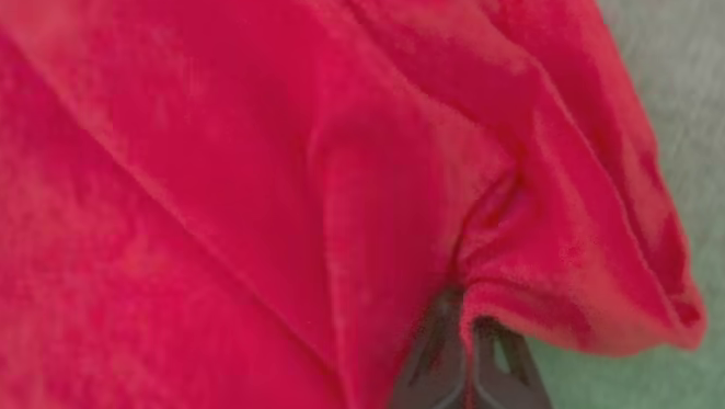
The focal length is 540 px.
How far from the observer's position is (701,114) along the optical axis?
0.106 meters

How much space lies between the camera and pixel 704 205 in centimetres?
10.4

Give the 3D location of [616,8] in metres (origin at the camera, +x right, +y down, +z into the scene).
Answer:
(0.055, -0.043, 0.112)

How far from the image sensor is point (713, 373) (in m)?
0.101

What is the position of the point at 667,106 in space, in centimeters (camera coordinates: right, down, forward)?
(6.5, -2.1, 10.8)

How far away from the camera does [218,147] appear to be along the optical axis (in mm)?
110

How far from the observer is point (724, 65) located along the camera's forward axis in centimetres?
10.7

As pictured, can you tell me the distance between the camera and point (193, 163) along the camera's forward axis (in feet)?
0.362

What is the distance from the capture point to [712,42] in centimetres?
10.8

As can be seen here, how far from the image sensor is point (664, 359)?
0.103 m

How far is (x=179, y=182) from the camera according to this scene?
0.362 ft
